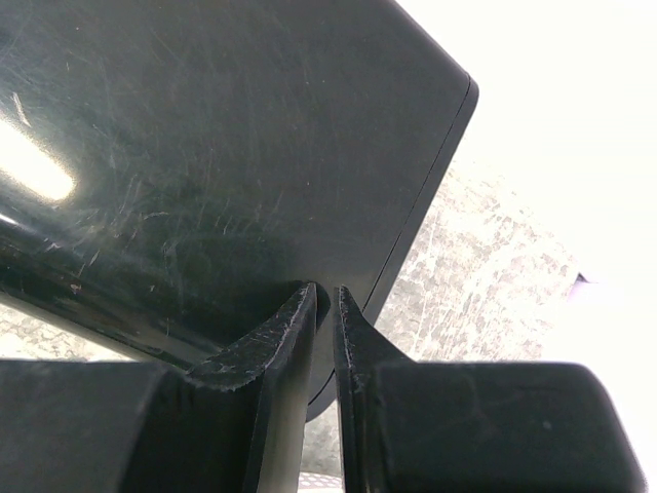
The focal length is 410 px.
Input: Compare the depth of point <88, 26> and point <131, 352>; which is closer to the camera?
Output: point <88, 26>
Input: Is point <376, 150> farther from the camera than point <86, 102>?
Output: Yes
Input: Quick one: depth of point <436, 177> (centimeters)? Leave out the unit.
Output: 18.1
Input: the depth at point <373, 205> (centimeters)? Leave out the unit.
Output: 16.6
